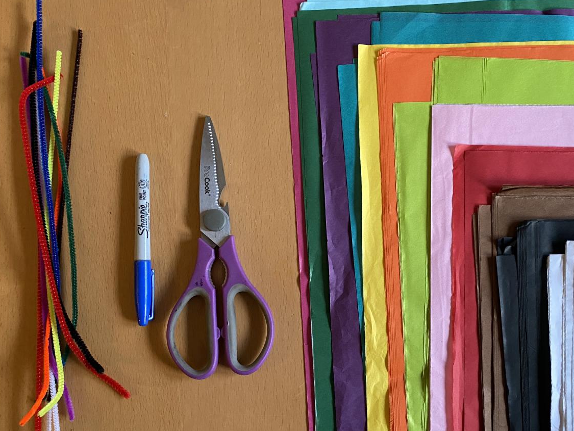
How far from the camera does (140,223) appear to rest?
21.6 inches

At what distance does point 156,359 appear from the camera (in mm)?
559

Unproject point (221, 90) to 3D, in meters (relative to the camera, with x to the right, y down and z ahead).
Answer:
(-0.07, -0.13, 0.57)

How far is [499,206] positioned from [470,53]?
159mm

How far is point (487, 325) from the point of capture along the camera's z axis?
0.52 metres

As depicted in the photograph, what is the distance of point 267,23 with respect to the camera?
58 centimetres

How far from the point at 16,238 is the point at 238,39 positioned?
0.31m

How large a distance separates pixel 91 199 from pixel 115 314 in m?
0.12

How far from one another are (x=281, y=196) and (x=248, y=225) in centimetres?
5

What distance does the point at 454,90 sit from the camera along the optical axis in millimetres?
545

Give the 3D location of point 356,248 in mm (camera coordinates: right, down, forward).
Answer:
(70, 33, 547)

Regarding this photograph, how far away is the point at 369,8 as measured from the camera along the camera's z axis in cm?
57

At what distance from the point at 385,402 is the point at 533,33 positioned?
0.40m

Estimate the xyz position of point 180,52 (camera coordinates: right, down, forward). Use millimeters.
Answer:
(-112, -172, 581)

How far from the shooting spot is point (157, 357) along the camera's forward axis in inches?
22.0

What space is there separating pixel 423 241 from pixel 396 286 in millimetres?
53

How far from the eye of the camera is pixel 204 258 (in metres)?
0.54

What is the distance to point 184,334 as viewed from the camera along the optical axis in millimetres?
554
